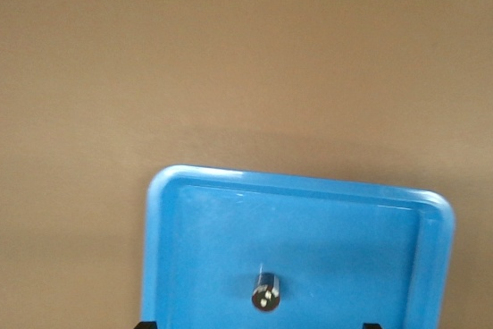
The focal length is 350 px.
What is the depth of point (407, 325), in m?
0.414
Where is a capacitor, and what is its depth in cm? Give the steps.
Position in the image: (265, 291)
Endpoints: (254, 288), (279, 295)
Size in the image = sqrt((279 - 254)^2 + (295 - 288)^2) = 26 px
Physical size ≈ 2.7 cm
Depth = focal length * physical size / size in the image = 350 * 2.7 / 26 = 36.3 cm
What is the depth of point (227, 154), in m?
0.391
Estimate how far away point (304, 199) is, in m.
0.399
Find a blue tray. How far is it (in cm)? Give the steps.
Position in the image: (350, 252)
Endpoints: (143, 276), (441, 306)
Size in the image = sqrt((441 - 143)^2 + (306 - 276)^2) = 300 px
Physical size ≈ 33.4 cm
Depth = focal length * physical size / size in the image = 350 * 33.4 / 300 = 39.0 cm
